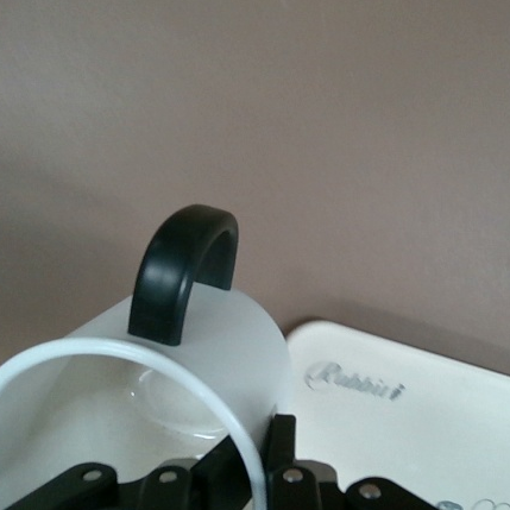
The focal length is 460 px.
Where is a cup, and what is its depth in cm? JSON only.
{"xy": [146, 394], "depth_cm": 20.7}
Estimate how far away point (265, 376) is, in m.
0.162
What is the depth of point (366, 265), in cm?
38.4
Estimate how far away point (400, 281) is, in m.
0.389
